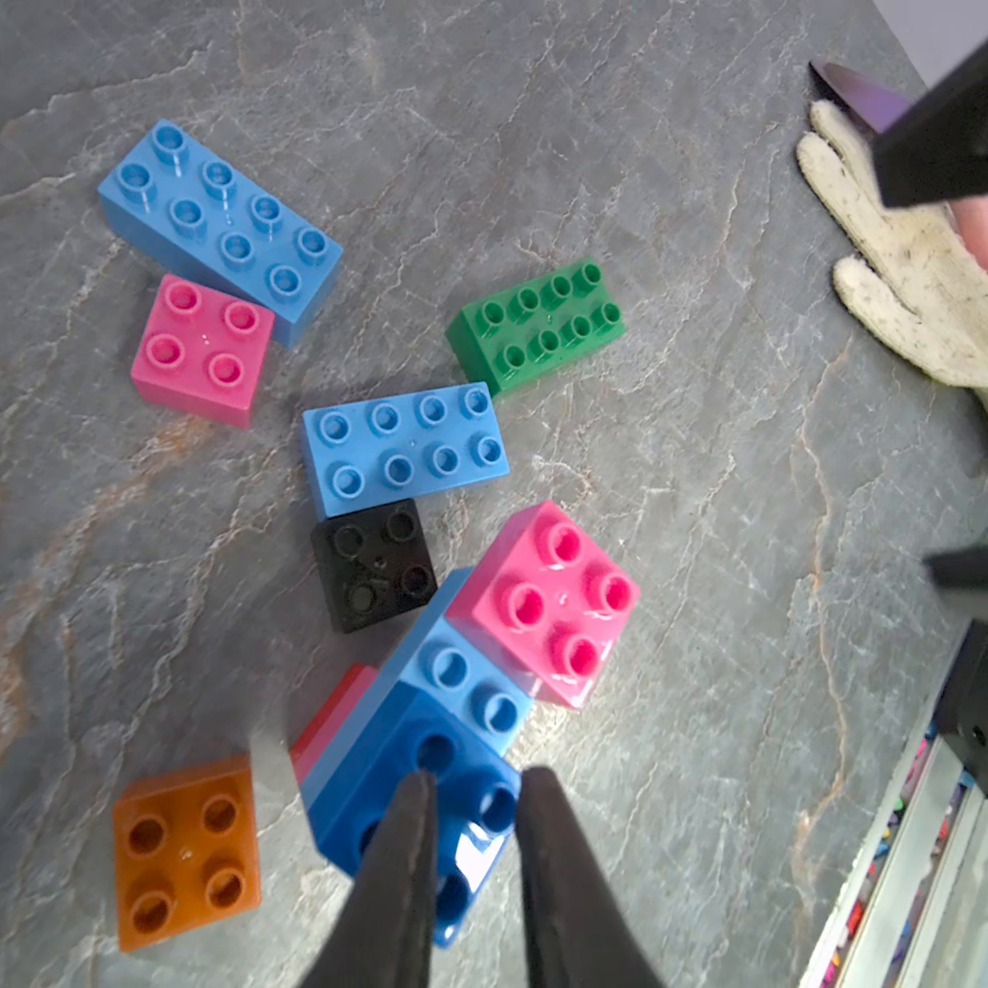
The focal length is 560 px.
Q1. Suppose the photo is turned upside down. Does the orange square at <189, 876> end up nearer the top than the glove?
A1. yes

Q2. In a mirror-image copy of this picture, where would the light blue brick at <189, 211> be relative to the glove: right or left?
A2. right

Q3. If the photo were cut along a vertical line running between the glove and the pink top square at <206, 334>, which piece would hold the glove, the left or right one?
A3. right

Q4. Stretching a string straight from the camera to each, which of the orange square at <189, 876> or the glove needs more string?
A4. the glove

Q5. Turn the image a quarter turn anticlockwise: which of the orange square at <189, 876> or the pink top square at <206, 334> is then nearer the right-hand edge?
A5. the orange square

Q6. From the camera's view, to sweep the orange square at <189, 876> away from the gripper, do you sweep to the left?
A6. yes

